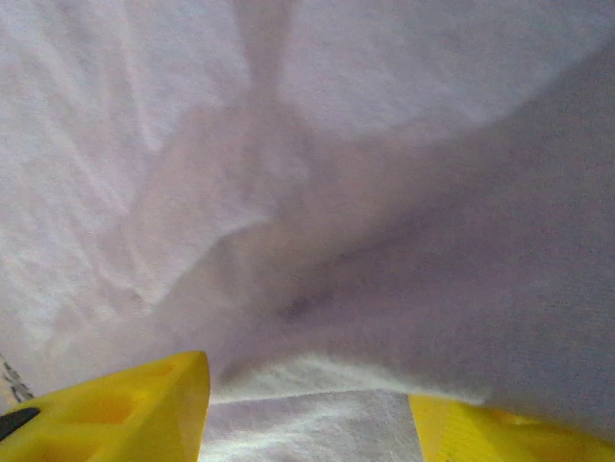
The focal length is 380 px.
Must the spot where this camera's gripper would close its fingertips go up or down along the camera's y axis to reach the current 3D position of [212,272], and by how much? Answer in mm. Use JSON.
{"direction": "up", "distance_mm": 22}

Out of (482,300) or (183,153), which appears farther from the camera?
(183,153)

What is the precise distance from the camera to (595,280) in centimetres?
6.6

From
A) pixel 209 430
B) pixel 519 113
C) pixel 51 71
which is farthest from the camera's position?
pixel 209 430

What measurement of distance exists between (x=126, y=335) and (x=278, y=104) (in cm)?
12.2

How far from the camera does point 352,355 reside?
0.087m

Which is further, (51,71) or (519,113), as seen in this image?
(51,71)

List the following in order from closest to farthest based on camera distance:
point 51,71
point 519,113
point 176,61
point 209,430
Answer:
point 519,113, point 176,61, point 51,71, point 209,430

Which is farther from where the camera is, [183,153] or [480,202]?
[183,153]

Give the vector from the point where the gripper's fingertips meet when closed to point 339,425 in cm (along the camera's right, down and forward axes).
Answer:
(0.8, 2.5, 2.0)

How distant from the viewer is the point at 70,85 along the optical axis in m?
0.111

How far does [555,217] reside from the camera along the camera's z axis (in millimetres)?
66

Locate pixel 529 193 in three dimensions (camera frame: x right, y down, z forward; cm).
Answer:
(3.9, -0.6, 6.6)

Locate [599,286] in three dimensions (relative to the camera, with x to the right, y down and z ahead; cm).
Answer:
(5.1, 1.0, 6.6)

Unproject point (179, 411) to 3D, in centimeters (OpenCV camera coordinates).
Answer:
(-2.6, 3.6, 7.4)

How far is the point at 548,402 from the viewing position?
0.218 feet

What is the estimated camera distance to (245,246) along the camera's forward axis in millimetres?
103

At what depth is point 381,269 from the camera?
0.283ft

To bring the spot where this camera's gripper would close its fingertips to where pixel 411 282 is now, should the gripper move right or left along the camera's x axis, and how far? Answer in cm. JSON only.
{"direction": "right", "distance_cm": 2.2}

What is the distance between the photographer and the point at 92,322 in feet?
0.536

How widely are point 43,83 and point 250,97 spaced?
3.11 inches

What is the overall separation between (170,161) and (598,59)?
9.5 centimetres

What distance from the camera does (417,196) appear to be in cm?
7.6

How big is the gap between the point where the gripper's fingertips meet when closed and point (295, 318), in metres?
0.016

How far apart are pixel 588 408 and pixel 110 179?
0.133 m

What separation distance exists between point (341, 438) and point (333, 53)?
4.24 inches

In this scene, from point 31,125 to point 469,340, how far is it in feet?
0.495
